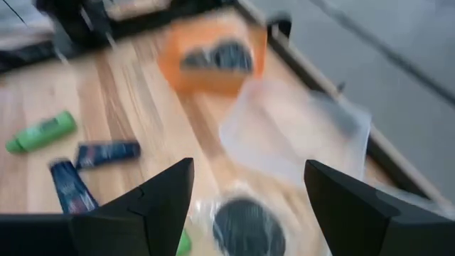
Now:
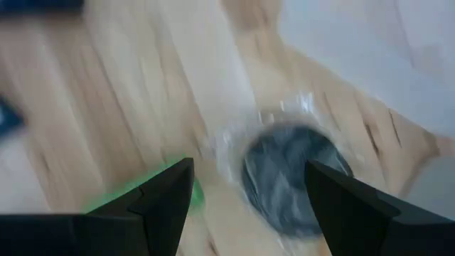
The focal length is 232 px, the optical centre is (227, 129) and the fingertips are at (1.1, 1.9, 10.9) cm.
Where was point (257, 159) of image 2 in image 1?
[221, 219]
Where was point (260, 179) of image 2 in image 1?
[223, 231]
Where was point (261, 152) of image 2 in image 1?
[223, 215]
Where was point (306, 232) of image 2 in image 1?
out of view
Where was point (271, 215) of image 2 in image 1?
[232, 253]
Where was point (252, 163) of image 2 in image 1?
[218, 221]
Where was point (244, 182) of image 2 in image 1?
[214, 234]
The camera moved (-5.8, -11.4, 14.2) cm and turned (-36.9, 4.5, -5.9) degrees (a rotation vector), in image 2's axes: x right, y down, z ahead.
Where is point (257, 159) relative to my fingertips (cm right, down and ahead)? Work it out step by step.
Match in image 1: (221, 219)
Lens distortion: small
Corrected for the turn = (221, 219) rotated by (36.9, -4.5, 5.9) degrees = (201, 62)
Parallax in y = 62 - 159 = -97 px
Pixels from centre = 62 - 129 = -67 px
Depth = (focal length * move down - pixels from centre * move ahead) / parallax = (232 * (-11.4) - (-67) * 14.2) / (-97) = (-2644.8 - (-951.4)) / (-97) = -1693.4 / (-97) = 17.5 cm
Right of the camera = (x - centre x) * depth / focal length = (257 - 227) * 17.5 / 232 = 2.3 cm
Down from the camera = (y - centre y) * depth / focal length = (159 - 129) * 17.5 / 232 = 2.3 cm
From the fingertips = (right, down, depth) - fingertips = (2.3, 2.3, 17.5) - (1.1, 1.9, 10.9) = (1.2, 0.4, 6.6) cm
Between the fingers? no
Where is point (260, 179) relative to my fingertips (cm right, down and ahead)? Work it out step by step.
Match in image 1: (223, 231)
Lens distortion: small
Corrected for the turn = (223, 231) rotated by (36.9, -4.5, 5.9) degrees = (203, 73)
Parallax in y = 73 - 179 = -106 px
Pixels from centre = 73 - 129 = -56 px
Depth = (focal length * move down - pixels from centre * move ahead) / parallax = (232 * (-11.4) - (-56) * 14.2) / (-106) = (-2644.8 - (-795.2)) / (-106) = -1849.6 / (-106) = 17.4 cm
Right of the camera = (x - centre x) * depth / focal length = (260 - 227) * 17.4 / 232 = 2.5 cm
Down from the camera = (y - centre y) * depth / focal length = (179 - 129) * 17.4 / 232 = 3.7 cm
From the fingertips = (right, down, depth) - fingertips = (2.5, 3.7, 17.4) - (1.1, 1.9, 10.9) = (1.4, 1.8, 6.5) cm
Between the fingers? no
